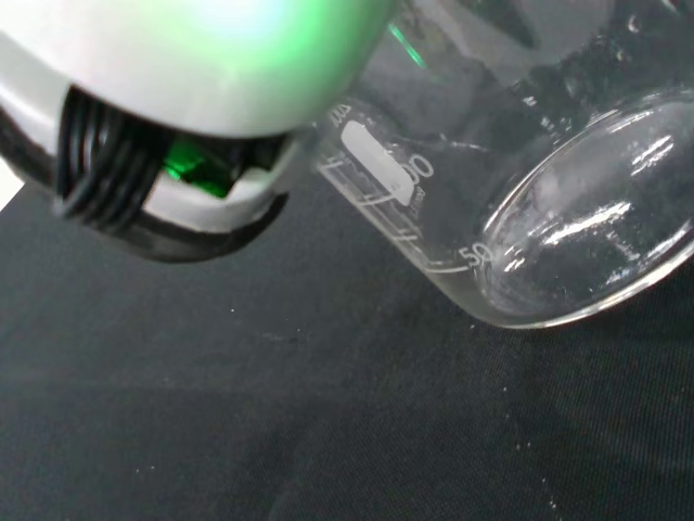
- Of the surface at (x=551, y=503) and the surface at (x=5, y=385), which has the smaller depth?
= surface at (x=551, y=503)
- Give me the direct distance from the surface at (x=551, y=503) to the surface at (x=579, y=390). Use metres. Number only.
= 0.023
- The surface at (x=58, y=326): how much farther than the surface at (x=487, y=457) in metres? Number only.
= 0.180
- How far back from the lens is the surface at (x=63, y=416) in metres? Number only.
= 0.250
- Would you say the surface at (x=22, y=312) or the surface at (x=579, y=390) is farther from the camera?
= surface at (x=22, y=312)
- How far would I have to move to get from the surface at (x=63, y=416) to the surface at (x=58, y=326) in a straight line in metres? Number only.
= 0.075
